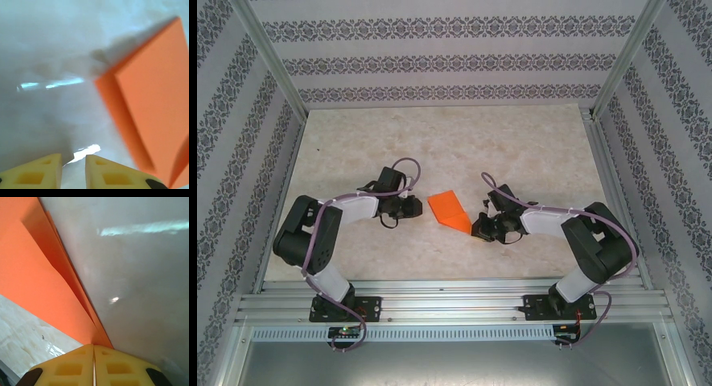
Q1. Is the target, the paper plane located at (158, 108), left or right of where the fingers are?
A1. Horizontally, the paper plane located at (158, 108) is offset from the gripper to the right.

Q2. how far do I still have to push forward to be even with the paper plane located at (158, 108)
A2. The approach-axis offset between the TCP and the paper plane located at (158, 108) is 0.045 m.

